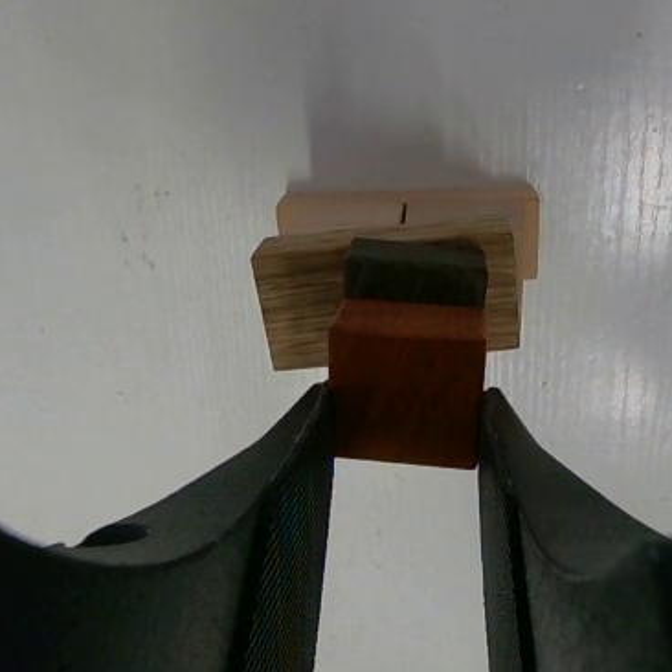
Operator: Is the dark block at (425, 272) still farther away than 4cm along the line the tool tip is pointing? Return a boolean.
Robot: false
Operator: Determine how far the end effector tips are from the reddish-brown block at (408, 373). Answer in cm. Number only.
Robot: 1.1
